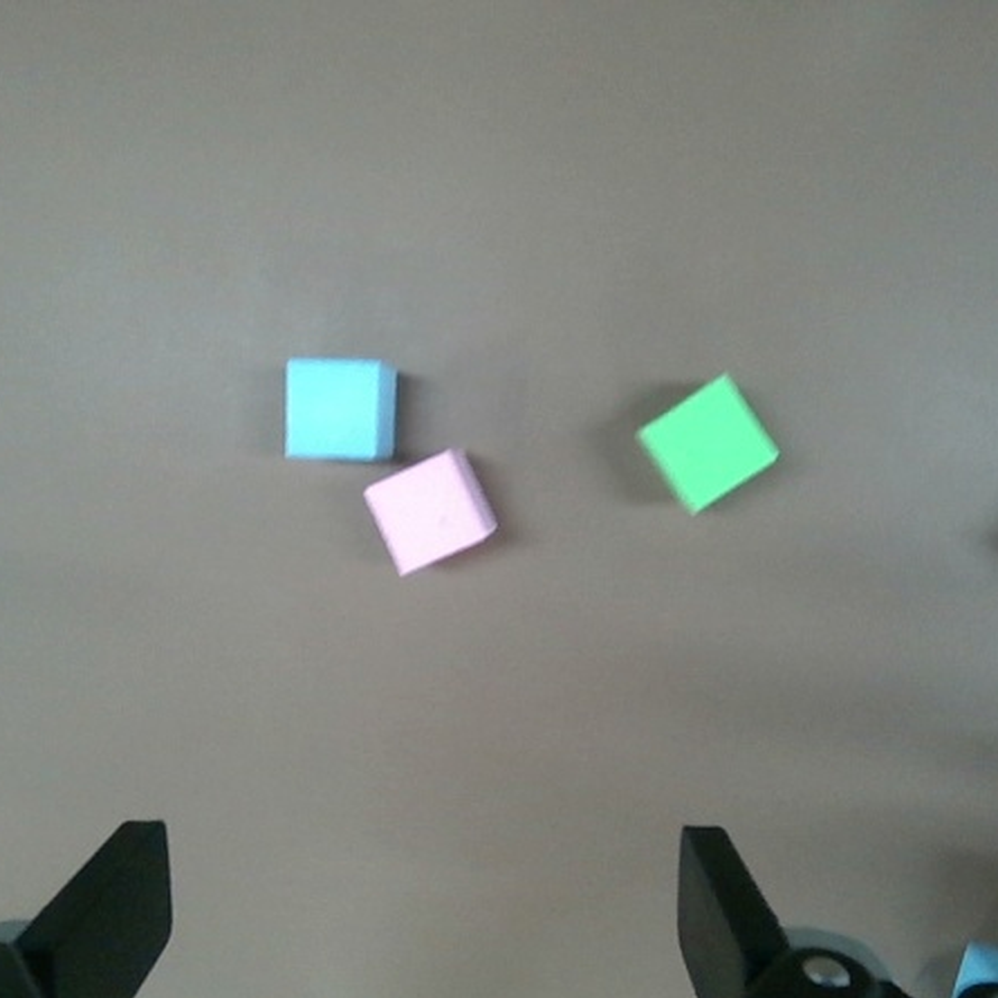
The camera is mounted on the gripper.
Range to the pink block at (433, 514)?
Around 55.6cm
Measure the width of the green block at (707, 442) from the image.
Around 6.4cm
Estimate the distance between the camera and the light blue block at (987, 963).
Around 59.7cm
what depth is the green block at (707, 442) at
Around 53.1cm
